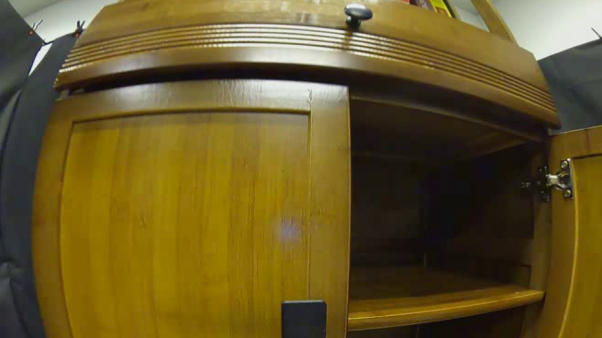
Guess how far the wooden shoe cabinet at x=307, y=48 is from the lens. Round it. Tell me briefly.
Roughly 24 cm.
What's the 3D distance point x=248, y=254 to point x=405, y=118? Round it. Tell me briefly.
Approximately 22 cm.
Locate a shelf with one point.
x=436, y=299
